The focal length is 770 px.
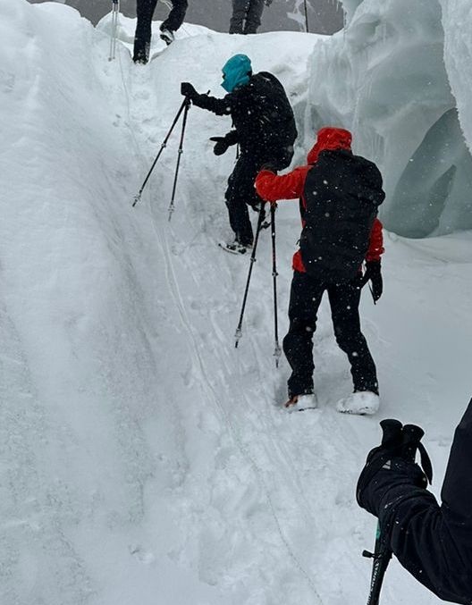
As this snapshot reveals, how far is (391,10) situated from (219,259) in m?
3.54

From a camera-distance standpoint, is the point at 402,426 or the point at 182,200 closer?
the point at 402,426

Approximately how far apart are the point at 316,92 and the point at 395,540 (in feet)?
29.7

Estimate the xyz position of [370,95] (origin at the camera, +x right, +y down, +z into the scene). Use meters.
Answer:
(1.64, -2.52, 9.02)

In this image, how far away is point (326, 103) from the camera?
10.2 meters

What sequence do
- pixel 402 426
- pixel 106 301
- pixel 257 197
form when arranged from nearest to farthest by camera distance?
pixel 402 426
pixel 106 301
pixel 257 197

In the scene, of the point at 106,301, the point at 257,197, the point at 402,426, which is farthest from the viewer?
the point at 257,197

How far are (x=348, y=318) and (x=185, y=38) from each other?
762cm

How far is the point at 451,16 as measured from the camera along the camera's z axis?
20.9ft

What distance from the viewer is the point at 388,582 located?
436cm

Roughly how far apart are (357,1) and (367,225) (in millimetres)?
5600

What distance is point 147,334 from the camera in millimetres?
5911

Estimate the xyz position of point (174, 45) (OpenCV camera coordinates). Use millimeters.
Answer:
(-963, -3996, 11571)

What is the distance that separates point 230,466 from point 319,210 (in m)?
1.81

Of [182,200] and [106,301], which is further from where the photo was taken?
[182,200]

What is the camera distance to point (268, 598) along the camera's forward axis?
416cm

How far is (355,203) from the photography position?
5391 millimetres

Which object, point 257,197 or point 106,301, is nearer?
point 106,301

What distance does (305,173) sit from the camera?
18.9ft

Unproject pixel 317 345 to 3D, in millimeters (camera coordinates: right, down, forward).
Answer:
(712, 351, 6738)

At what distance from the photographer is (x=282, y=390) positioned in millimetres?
6028

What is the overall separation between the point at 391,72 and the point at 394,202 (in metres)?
1.61

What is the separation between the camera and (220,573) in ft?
14.0
